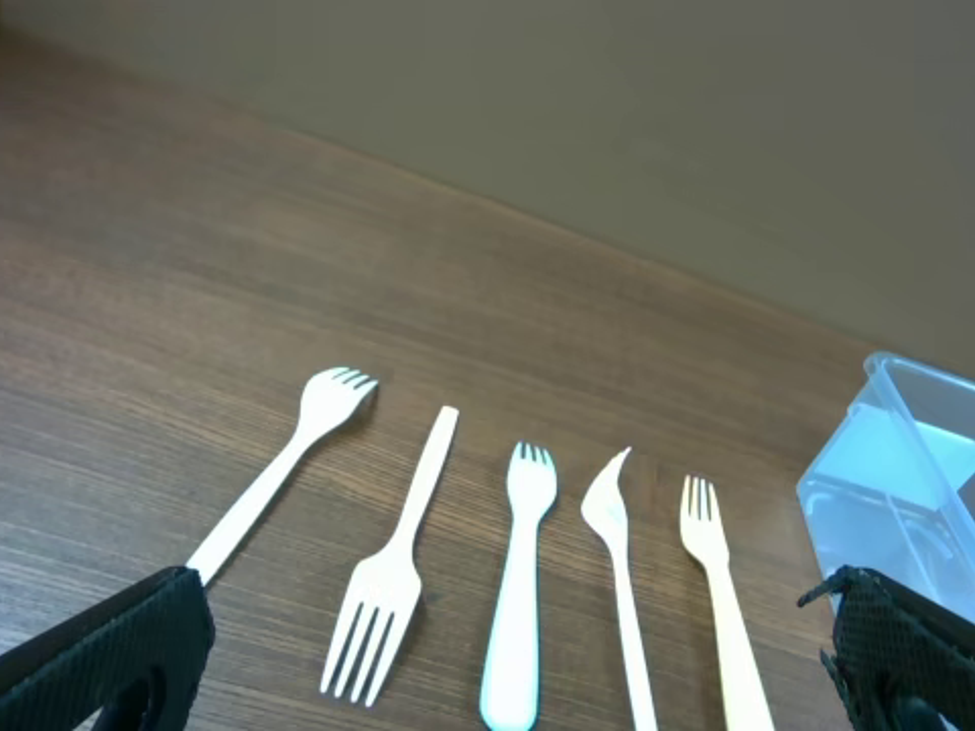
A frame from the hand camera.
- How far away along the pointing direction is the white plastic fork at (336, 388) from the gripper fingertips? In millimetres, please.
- 225 millimetres
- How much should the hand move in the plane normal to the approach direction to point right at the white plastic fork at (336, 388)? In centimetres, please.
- 9.6 centimetres left / 8.5 centimetres down
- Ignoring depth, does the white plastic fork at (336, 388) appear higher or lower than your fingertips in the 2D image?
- higher
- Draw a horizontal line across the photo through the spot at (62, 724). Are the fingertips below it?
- no
